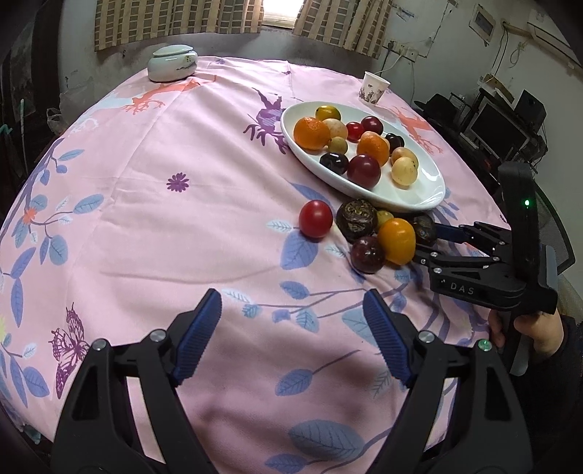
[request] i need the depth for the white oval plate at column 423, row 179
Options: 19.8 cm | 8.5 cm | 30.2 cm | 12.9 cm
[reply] 30.2 cm
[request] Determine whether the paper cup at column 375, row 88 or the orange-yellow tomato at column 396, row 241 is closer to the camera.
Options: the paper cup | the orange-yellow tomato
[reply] the orange-yellow tomato
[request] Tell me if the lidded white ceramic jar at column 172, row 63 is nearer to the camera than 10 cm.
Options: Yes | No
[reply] No
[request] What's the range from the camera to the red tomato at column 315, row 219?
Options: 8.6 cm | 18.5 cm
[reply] 18.5 cm
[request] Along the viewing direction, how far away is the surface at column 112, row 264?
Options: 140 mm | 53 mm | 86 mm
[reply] 140 mm
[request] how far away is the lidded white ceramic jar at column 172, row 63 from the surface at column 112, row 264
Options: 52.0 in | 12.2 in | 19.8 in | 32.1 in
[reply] 19.8 in
